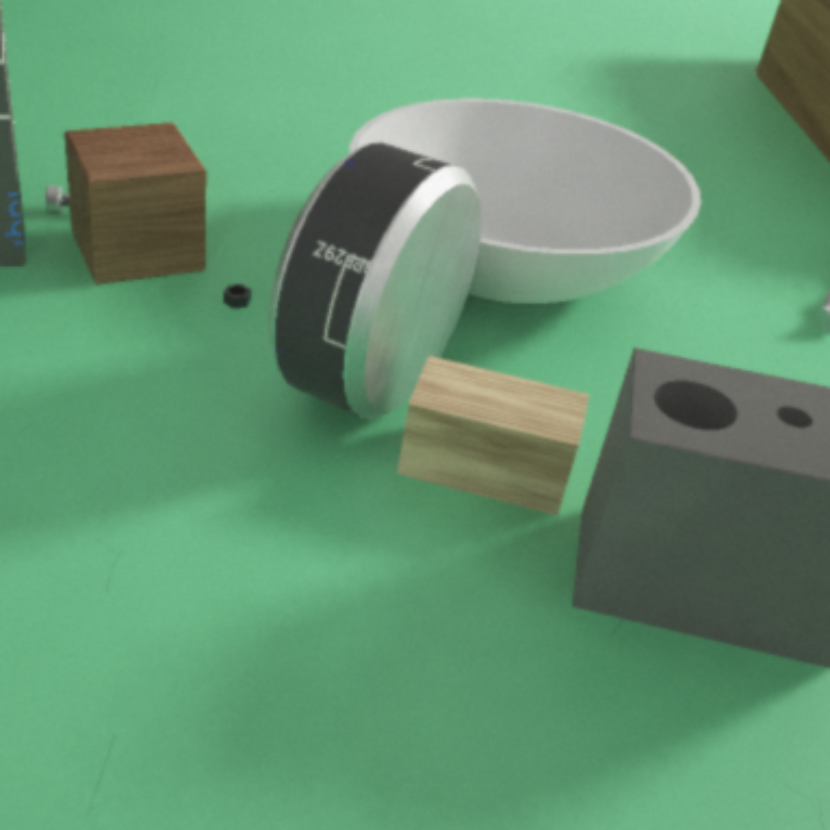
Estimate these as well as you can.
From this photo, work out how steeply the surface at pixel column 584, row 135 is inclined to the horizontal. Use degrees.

69 degrees

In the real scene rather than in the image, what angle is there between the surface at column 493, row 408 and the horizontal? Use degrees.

0 degrees

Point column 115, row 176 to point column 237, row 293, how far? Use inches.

2.5 inches

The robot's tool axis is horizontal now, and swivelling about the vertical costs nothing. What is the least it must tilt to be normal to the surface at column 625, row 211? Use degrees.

39 degrees

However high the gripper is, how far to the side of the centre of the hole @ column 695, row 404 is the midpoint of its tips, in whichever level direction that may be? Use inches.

7.5 inches

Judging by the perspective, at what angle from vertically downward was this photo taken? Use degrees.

53 degrees

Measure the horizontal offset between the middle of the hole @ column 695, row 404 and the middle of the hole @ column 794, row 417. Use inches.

1.0 inches

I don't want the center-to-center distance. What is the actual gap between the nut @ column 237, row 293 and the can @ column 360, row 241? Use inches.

1.8 inches

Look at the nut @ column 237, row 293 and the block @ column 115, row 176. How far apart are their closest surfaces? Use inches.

0.8 inches

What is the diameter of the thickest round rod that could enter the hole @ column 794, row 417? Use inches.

0.4 inches

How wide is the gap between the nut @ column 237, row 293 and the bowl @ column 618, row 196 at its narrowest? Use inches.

2.2 inches

